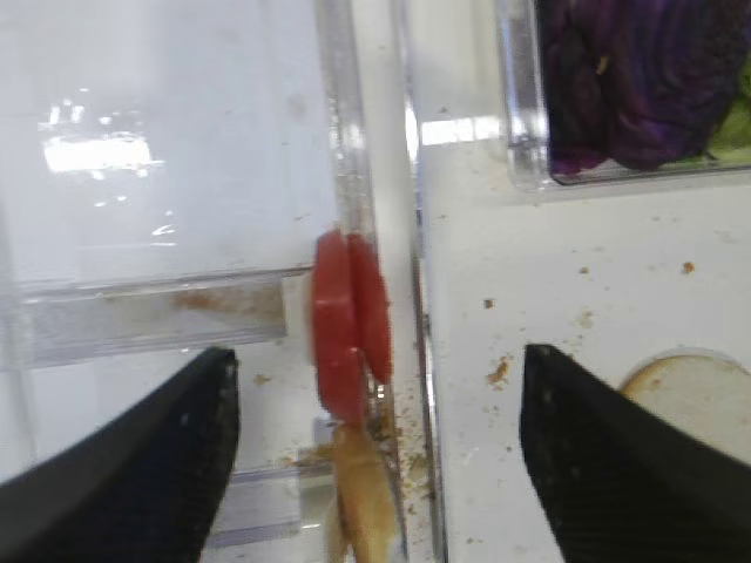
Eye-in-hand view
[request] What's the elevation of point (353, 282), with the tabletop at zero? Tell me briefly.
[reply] Point (353, 282) is 2.6 in above the tabletop.
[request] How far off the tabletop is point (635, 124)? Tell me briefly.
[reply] Relative to the tabletop, the height of point (635, 124) is 1.0 in.
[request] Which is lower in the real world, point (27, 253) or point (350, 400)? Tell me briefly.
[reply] The one that's lower is point (27, 253).
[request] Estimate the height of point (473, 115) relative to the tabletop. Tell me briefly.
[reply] Measured up from the tabletop, point (473, 115) is at 0.0 in.
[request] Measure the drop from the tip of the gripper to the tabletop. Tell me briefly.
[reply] The tool tip's height over the tabletop is 6.6 in.
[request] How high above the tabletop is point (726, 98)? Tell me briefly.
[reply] Relative to the tabletop, the height of point (726, 98) is 0.9 in.
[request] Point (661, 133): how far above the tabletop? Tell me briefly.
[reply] Measured up from the tabletop, point (661, 133) is at 1.1 in.
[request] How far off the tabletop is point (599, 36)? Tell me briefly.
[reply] Relative to the tabletop, the height of point (599, 36) is 0.6 in.
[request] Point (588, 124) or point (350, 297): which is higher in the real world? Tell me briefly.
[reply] Of point (588, 124) and point (350, 297), point (350, 297) is higher.
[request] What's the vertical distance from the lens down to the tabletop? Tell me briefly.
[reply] The lens's height over the tabletop is 11.3 in.
